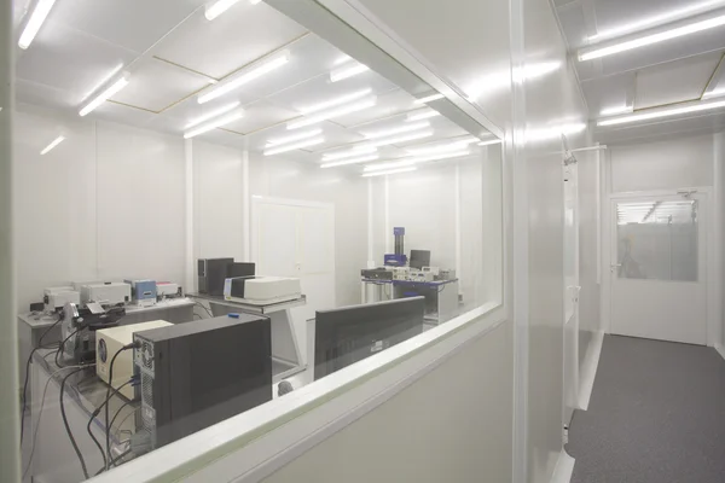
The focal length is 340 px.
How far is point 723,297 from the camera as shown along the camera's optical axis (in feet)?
15.3

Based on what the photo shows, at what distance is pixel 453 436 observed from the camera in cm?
113

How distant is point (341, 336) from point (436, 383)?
0.38 meters

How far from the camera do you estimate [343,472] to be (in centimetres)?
70

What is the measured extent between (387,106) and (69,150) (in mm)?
2846

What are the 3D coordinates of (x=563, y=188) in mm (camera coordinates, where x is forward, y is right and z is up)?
(2617, 1571, 411)

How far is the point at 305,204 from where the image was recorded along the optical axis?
601 centimetres

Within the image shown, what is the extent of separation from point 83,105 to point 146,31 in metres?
1.19

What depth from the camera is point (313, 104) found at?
142 inches

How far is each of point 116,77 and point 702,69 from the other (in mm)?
5334

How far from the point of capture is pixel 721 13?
227cm

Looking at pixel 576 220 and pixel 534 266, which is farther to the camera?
pixel 576 220

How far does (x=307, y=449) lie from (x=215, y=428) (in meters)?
0.17

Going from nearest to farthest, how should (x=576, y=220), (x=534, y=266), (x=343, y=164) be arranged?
1. (x=534, y=266)
2. (x=576, y=220)
3. (x=343, y=164)

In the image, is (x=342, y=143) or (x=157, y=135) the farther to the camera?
(x=342, y=143)

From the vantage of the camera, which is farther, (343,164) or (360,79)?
(343,164)

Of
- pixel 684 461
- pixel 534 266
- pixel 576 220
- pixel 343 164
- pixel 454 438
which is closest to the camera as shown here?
pixel 454 438

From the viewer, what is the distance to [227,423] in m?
0.57

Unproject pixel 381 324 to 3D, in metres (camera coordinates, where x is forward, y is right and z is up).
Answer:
(1.37, 0.08, -0.34)

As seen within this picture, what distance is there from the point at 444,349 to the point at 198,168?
4728 millimetres

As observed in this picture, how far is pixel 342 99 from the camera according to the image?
3498 millimetres

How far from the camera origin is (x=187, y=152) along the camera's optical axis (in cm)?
461

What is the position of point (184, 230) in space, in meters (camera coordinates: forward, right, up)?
(4.59, -2.44, 0.16)
